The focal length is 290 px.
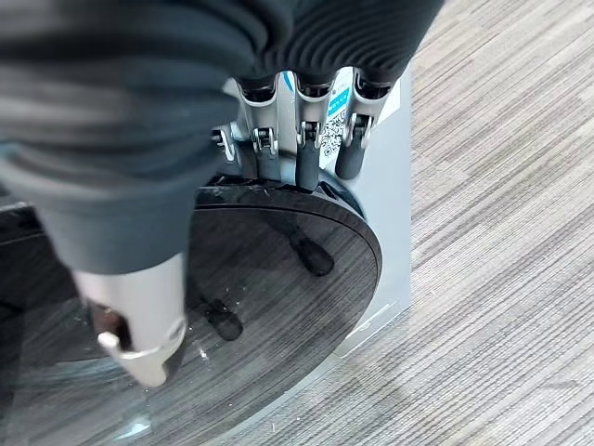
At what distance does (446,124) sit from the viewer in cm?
73.7

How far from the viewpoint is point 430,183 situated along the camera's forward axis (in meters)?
0.68

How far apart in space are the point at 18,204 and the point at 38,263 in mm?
25

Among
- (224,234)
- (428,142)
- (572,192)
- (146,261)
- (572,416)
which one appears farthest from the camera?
(428,142)

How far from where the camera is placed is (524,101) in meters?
0.68

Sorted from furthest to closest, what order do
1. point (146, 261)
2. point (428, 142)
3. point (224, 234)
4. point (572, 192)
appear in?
point (428, 142) > point (572, 192) > point (224, 234) > point (146, 261)

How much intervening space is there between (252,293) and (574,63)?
3.153 feet

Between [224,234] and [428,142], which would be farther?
[428,142]

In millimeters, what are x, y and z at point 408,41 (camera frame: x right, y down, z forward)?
(31, -49, 74)

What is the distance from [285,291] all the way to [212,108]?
173 millimetres

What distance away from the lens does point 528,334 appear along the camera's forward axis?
49.2 centimetres

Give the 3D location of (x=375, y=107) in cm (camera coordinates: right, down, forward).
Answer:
(3.9, -5.5, 12.5)

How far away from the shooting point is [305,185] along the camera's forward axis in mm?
149

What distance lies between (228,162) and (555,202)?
2.296 feet

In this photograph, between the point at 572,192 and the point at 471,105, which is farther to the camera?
the point at 471,105

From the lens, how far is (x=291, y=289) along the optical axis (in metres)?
0.22

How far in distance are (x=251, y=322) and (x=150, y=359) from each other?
0.16 metres

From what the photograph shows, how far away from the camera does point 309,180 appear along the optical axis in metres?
0.15

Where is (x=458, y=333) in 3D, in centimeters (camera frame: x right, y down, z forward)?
(31.6, 17.5, 53.3)

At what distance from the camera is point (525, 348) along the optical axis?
485 mm

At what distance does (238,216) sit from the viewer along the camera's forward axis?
147 mm

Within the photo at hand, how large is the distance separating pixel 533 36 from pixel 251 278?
3.392 ft

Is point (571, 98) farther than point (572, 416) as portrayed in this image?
Yes
